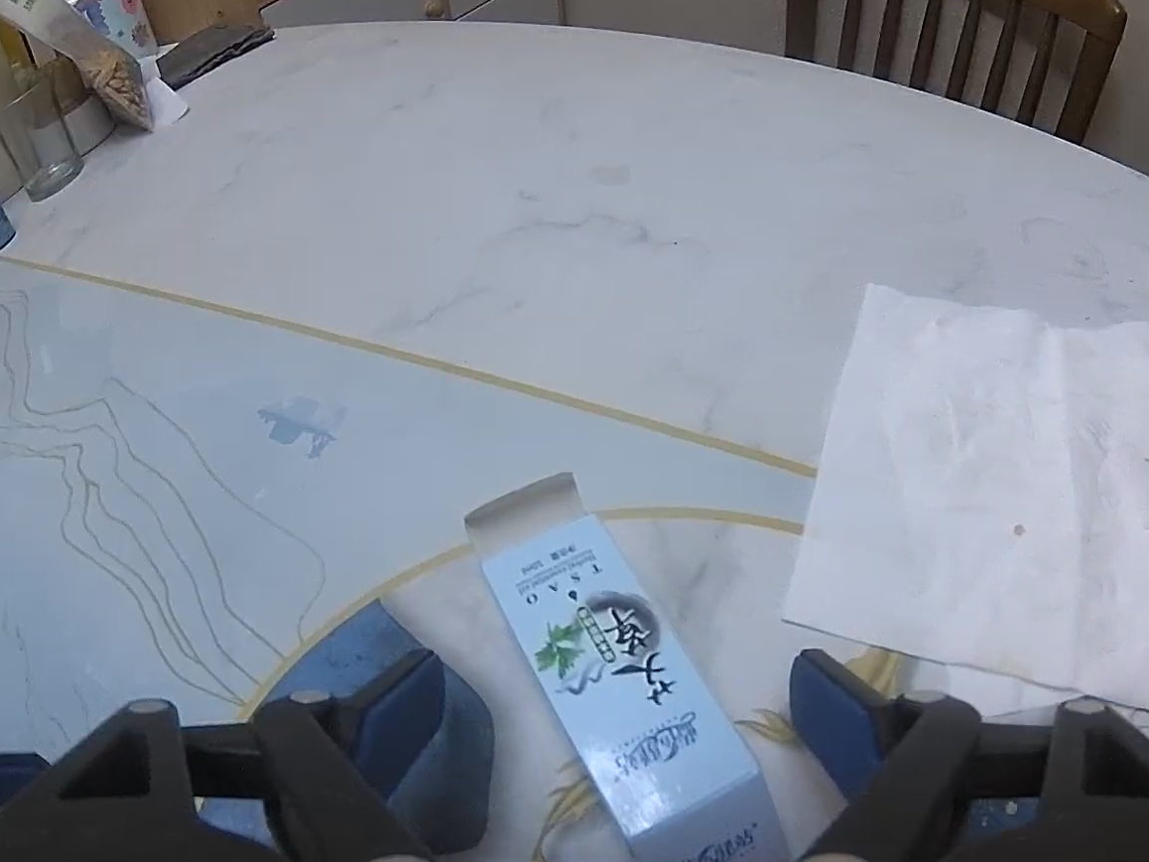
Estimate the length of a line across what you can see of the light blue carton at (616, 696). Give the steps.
Physical span ≈ 3.0 cm
Edge pixels: (559, 728), (690, 656)
Span in the image = sqrt((690 - 559)^2 + (728 - 656)^2) = 149 px
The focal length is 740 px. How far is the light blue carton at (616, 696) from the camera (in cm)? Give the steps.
Depth = focal length * physical span / span in the image = 740 * 3.0 / 149 = 14.9 cm
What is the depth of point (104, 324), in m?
0.277
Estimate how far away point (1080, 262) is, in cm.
27.5
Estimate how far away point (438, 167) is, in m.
0.325
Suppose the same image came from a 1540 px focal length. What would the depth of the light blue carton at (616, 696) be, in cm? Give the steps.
Depth = focal length * physical span / span in the image = 1540 * 3.0 / 149 = 31.0 cm
